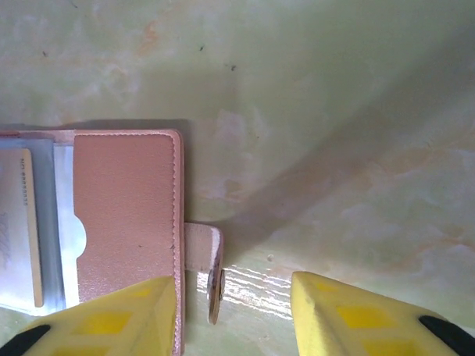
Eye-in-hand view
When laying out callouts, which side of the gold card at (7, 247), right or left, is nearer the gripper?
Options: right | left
right
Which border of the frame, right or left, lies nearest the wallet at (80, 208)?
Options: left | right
left
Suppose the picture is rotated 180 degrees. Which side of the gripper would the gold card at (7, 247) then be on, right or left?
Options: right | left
right
